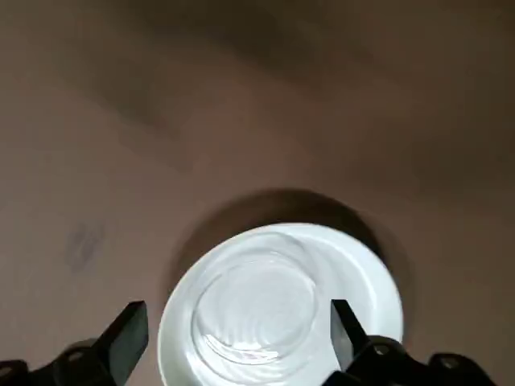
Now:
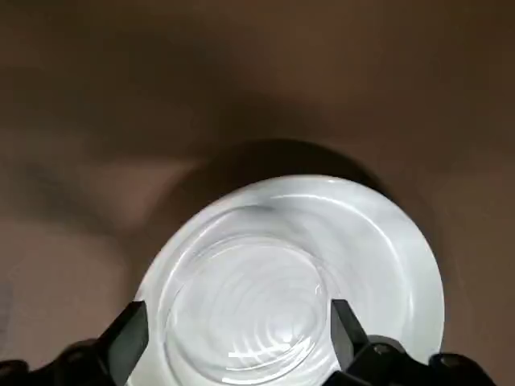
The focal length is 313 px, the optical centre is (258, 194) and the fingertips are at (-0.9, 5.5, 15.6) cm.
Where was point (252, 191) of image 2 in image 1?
[281, 227]
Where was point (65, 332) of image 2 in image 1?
[122, 288]
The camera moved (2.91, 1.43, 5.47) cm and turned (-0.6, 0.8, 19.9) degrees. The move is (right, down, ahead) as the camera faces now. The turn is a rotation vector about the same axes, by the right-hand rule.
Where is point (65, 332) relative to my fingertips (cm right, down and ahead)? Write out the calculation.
Same point in image 1: (122, 288)
Lens distortion: small
Without the rotation = (122, 288) rotated by (0.6, -0.8, -19.9) degrees = (157, 326)
Disparity in x = 157 - 65 = 92 px
Pixels from centre = 157 - 258 = -101 px
Depth = (focal length * move right - pixels from centre * move ahead) / disparity = (313 * 2.91 - (-101) * 5.47) / 92 = (910.83 - (-552.47)) / 92 = 1463.3 / 92 = 15.9 cm
Right of the camera = (x - centre x) * depth / focal length = (65 - 258) * 15.9 / 313 = -9.8 cm
Down from the camera = (y - centre y) * depth / focal length = (332 - 194) * 15.9 / 313 = 7.0 cm
Offset = (right, down, depth) - fingertips = (-9.8, 7.0, 15.9) - (-0.9, 5.5, 15.6) = (-8.9, 1.5, 0.3) cm
Is that point where the fingertips would close? no
